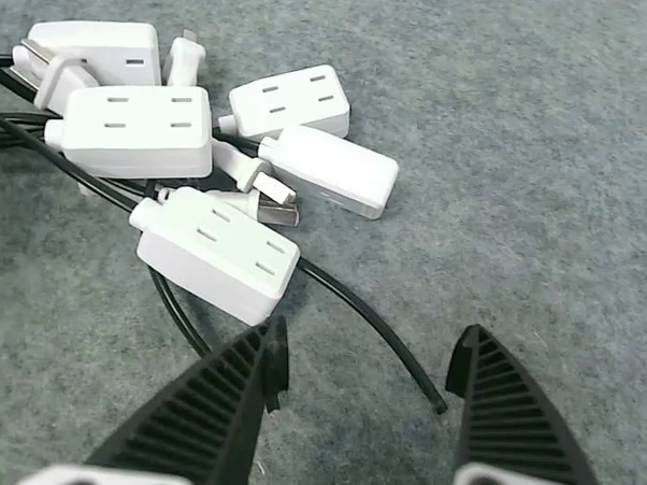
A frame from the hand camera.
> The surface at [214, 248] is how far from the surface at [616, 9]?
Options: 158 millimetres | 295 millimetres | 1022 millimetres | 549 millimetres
295 millimetres
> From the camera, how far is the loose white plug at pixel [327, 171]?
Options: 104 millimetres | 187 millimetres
187 millimetres
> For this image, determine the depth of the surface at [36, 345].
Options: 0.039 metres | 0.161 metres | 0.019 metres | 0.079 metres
0.161 metres
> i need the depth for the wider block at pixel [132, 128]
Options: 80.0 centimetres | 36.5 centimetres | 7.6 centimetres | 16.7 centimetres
16.7 centimetres
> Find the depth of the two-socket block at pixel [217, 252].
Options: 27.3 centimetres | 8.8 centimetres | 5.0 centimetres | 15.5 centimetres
15.5 centimetres
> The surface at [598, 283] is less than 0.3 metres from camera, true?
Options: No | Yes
Yes
